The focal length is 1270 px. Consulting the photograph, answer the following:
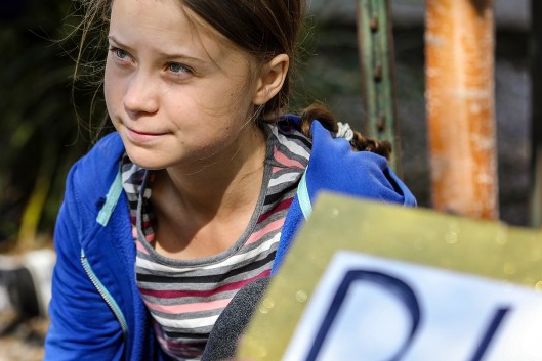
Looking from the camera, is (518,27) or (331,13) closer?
(331,13)

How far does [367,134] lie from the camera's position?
2.36 metres

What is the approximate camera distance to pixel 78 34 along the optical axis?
4.10 metres

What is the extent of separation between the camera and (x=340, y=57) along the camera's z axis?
15.5 ft

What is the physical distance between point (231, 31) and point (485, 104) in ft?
2.97

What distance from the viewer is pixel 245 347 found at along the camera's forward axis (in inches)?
49.8

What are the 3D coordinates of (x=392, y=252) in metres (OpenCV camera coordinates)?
(0.12, 0.07, 1.24)

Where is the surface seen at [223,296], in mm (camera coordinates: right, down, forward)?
(-70, 172, 1887)

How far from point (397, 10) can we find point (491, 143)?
3.72 m

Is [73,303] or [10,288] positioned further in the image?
[10,288]

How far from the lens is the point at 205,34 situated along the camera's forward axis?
5.74 feet

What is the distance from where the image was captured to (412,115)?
4915 millimetres

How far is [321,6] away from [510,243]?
134 inches

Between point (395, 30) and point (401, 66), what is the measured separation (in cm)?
124

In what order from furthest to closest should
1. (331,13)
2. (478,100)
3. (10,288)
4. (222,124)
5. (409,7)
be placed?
(409,7)
(331,13)
(10,288)
(478,100)
(222,124)

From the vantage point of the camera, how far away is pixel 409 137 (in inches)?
192

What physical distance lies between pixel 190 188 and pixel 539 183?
1.23m

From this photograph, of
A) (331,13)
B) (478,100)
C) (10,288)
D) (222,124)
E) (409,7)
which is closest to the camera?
(222,124)

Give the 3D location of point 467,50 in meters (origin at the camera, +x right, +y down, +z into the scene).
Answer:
(0.39, -0.26, 2.49)

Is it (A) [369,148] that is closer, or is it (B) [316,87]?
(A) [369,148]

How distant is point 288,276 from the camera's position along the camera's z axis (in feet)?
4.13

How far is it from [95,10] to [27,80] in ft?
7.43

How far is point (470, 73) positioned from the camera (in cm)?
250
